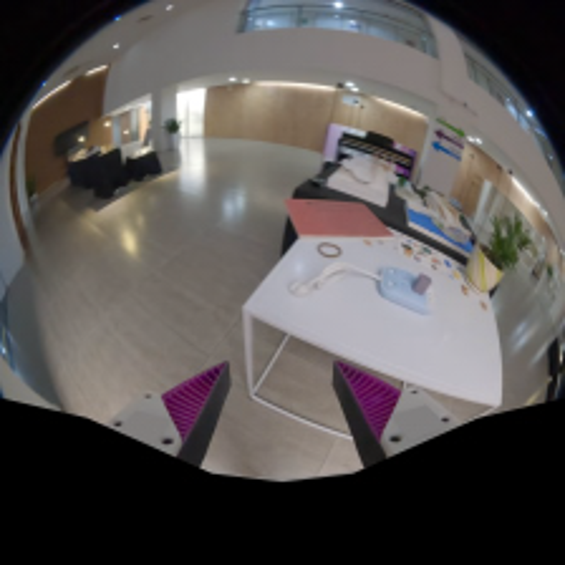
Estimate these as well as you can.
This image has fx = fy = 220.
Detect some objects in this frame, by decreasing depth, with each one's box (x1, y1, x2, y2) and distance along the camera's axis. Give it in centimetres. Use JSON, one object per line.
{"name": "green potted plant", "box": [164, 119, 182, 149], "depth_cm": 390.1}
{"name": "black chair", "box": [126, 151, 161, 182], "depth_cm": 267.4}
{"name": "white cloth", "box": [328, 156, 396, 207], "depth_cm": 106.5}
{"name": "blue folder", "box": [406, 207, 474, 255], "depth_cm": 94.3}
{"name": "red mat", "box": [285, 199, 393, 237], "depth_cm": 75.6}
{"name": "white cable", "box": [290, 262, 381, 298], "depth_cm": 56.4}
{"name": "light blue power strip", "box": [378, 267, 431, 315], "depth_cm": 52.3}

